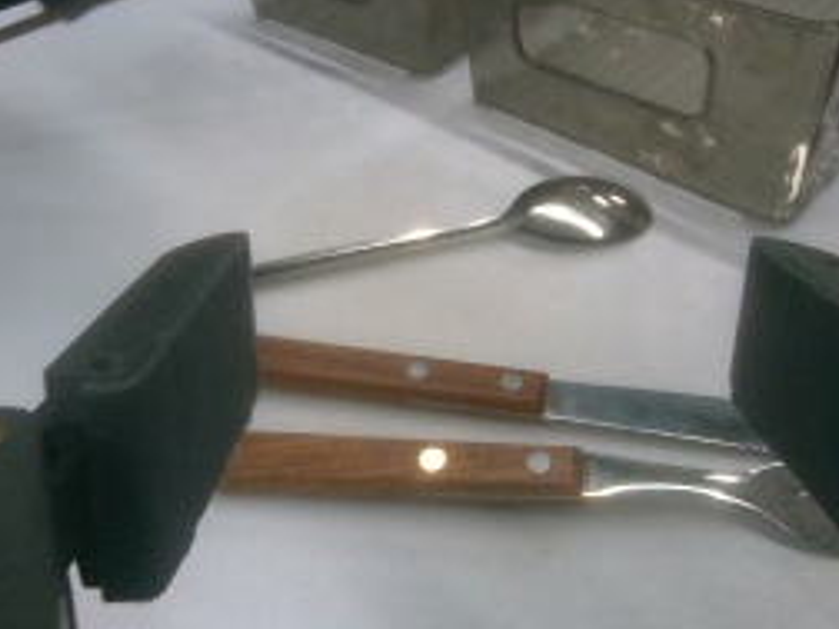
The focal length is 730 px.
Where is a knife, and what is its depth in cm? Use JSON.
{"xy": [304, 367], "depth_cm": 21.5}
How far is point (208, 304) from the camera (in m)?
0.080
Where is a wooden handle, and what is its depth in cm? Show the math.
Pixel: (281, 464)
Edge pixels: (401, 493), (402, 439)
Size in pixels = √((402 - 401)² + (493 - 439)²) = 54 px
True size ≈ 1.3 cm
Distance from the camera = focal length · true size / size in pixels = 730 · 1.3 / 54 = 17.6 cm
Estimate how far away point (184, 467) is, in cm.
7.3
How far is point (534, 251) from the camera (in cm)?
25.7
